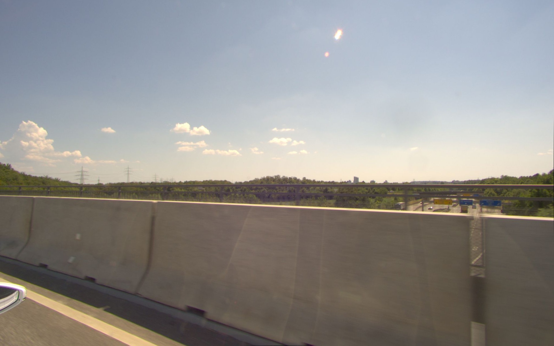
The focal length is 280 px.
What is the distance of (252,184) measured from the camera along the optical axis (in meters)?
6.52

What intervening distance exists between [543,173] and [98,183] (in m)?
49.1

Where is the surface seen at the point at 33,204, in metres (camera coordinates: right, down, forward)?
(-4.73, 0.49, 5.48)

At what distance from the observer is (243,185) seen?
669 cm

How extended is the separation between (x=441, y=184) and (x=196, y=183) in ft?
18.2

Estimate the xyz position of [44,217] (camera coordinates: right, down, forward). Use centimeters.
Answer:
(-424, 68, 516)

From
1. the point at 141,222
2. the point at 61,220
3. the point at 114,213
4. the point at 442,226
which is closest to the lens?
the point at 141,222

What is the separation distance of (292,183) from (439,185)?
2.72 m

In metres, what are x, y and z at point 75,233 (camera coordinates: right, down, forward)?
(-3.29, 0.86, 4.61)

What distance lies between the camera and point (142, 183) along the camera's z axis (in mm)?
8524

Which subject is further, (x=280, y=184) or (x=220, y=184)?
(x=220, y=184)

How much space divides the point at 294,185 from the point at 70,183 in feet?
29.4

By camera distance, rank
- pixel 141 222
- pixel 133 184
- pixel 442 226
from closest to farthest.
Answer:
pixel 141 222
pixel 442 226
pixel 133 184

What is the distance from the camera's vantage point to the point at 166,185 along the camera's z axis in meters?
8.09

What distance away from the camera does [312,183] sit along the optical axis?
18.8 ft

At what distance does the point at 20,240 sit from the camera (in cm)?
545

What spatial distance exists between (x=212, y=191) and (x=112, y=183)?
419cm

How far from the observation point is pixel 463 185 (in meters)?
4.43

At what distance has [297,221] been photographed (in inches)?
2920

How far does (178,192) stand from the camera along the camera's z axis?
7.87 m

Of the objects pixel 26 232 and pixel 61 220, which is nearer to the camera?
pixel 61 220

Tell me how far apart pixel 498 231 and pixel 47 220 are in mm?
7447

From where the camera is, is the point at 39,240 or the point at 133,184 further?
the point at 133,184
